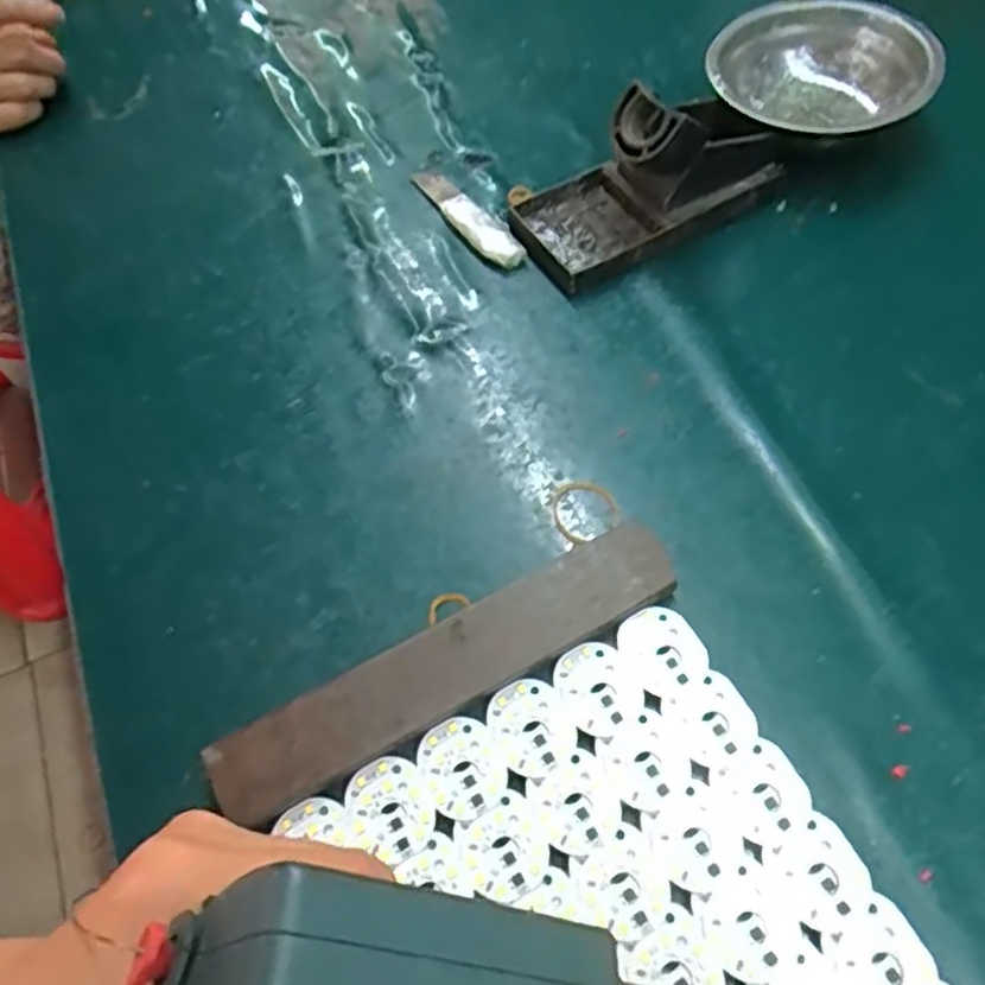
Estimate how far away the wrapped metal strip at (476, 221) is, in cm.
48.3
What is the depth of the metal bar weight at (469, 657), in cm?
32.6
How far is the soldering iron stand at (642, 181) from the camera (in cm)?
44.9
